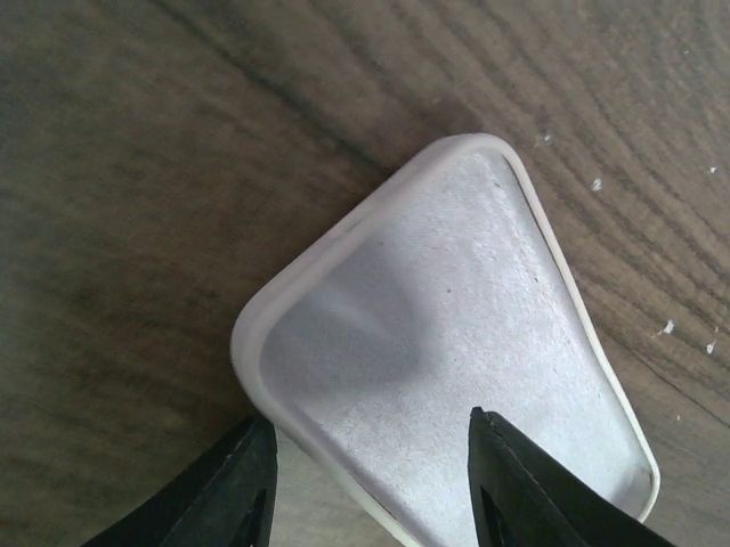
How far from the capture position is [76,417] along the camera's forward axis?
3.16 inches

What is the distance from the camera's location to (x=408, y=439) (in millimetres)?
114

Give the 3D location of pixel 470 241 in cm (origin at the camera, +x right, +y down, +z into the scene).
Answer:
(2.5, -0.9, 11.1)

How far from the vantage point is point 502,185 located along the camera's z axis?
11.2 cm

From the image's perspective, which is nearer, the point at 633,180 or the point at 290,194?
the point at 290,194

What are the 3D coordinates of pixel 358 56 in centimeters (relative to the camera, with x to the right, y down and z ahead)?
(-0.2, -4.5, 9.1)

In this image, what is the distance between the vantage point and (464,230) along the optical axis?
10.9 cm

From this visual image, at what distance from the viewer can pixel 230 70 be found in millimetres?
81

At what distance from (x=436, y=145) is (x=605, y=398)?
0.106 meters

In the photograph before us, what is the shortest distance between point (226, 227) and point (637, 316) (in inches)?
5.38

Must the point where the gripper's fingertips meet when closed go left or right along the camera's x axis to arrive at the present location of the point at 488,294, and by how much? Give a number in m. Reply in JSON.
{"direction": "right", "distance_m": 0.031}

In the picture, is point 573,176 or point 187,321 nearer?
point 187,321

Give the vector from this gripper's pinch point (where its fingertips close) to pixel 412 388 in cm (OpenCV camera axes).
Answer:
(1.0, -0.7, 1.6)

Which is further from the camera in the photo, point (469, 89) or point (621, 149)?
point (621, 149)

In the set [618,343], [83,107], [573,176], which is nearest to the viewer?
[83,107]

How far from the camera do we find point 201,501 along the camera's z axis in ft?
0.200

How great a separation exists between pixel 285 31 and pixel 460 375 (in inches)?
3.52

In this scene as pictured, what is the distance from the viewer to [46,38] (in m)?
0.069

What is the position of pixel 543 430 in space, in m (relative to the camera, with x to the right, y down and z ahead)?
(0.054, 0.047, 0.137)

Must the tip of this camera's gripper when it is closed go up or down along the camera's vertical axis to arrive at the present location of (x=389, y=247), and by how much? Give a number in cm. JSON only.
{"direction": "up", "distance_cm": 4.1}

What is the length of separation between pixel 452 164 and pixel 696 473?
0.611ft

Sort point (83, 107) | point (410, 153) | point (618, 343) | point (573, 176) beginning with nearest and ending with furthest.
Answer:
point (83, 107)
point (410, 153)
point (573, 176)
point (618, 343)

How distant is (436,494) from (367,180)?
0.284 feet

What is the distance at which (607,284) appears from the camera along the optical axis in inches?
5.51

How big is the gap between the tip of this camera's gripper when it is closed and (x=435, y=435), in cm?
2.9

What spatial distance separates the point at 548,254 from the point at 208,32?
98 mm

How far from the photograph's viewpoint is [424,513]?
4.79 inches
